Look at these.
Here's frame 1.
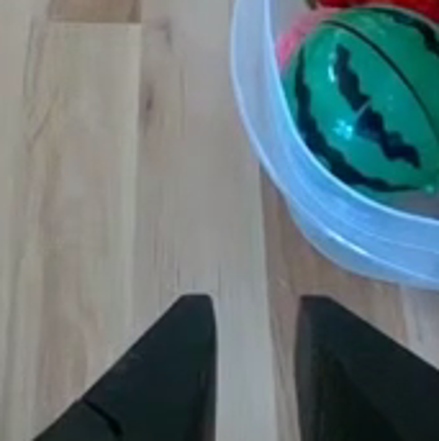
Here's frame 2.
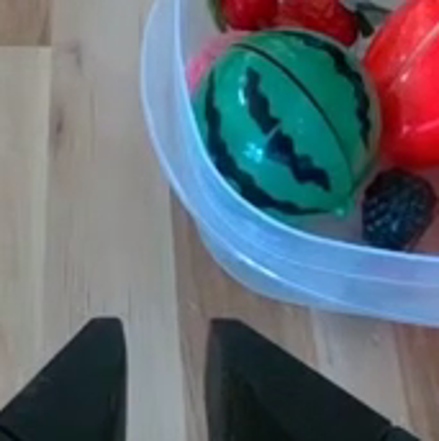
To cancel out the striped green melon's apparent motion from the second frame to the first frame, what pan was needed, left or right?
right
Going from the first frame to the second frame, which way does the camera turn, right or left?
right
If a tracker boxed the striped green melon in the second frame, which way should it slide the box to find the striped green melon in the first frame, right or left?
right
